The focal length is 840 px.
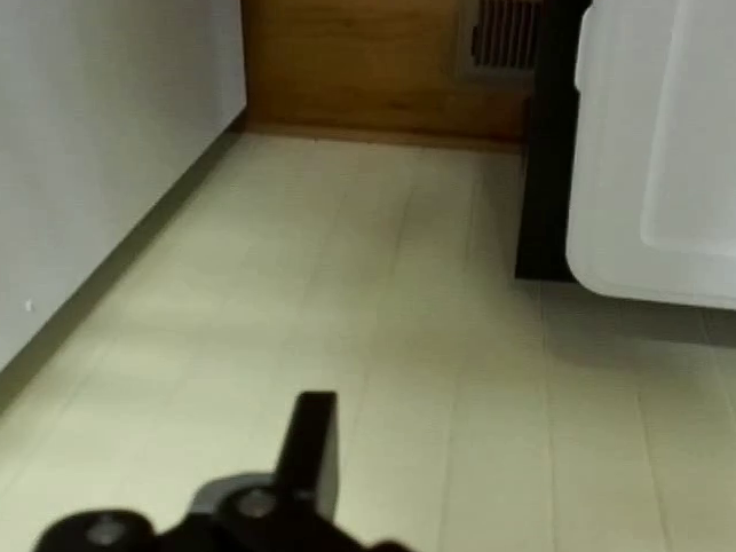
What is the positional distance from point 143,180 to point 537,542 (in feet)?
1.959

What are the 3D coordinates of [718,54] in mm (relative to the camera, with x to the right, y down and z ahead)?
(242, -153, 582)

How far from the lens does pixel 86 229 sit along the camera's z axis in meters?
0.836

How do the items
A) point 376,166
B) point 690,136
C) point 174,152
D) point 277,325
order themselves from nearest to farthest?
point 690,136 < point 277,325 < point 174,152 < point 376,166

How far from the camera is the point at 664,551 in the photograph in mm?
604

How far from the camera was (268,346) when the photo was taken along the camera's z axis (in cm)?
84.2

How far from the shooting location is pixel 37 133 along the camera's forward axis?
0.730 metres

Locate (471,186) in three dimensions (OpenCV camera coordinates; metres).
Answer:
(0.148, -0.127, 1.203)

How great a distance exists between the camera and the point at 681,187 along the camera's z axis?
63.7 centimetres

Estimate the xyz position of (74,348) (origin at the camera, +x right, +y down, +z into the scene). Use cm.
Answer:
(-28.9, 7.3, 83.8)

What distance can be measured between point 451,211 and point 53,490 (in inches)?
25.36

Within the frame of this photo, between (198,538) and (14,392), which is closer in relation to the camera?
(198,538)

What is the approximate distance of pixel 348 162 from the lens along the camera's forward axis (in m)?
1.280

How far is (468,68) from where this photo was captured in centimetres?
134.0

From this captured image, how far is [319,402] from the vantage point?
0.500 ft

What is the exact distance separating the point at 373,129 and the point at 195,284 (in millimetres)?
560

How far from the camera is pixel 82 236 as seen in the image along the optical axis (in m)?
0.826

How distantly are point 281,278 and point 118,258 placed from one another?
7.91 inches

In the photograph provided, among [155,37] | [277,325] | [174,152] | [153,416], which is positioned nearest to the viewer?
[153,416]

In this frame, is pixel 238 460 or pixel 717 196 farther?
pixel 238 460

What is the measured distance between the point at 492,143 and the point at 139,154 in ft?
2.021

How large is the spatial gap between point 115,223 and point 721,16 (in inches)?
24.21

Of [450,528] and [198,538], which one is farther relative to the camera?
[450,528]
